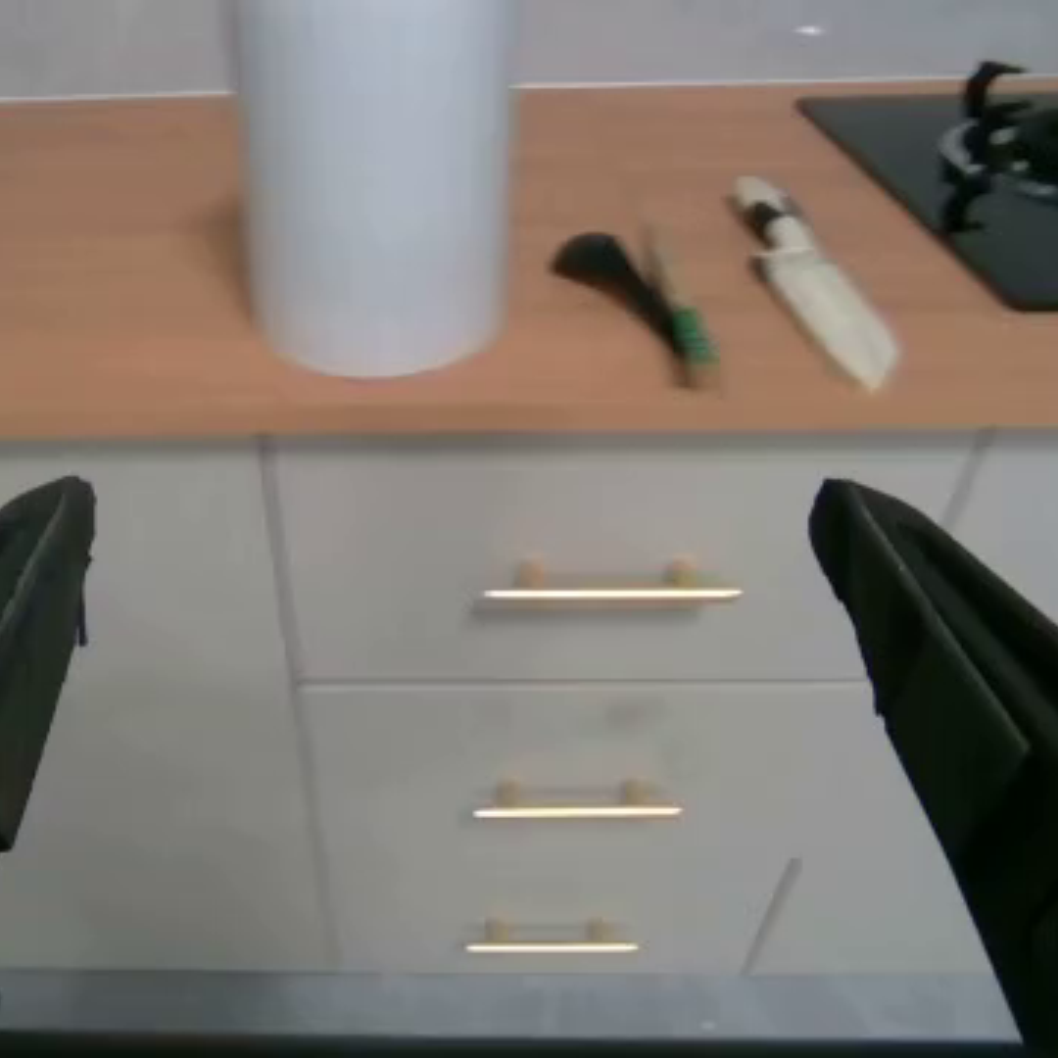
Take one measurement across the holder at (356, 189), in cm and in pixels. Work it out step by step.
Physical size ≈ 12.7 cm
Endpoints: (245, 189), (506, 189)
Size in pixels = 506 − 245 = 261 px
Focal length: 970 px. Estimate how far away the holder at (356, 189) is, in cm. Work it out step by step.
Distance from the camera = focal length × physical size / size in pixels = 970 × 12.7 / 261 = 47.2 cm
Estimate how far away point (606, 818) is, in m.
0.71
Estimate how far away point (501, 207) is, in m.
0.49
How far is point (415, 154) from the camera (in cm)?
43.3
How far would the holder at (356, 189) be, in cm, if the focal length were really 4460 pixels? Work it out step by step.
Distance from the camera = focal length × physical size / size in pixels = 4460 × 12.7 / 261 = 217.0 cm
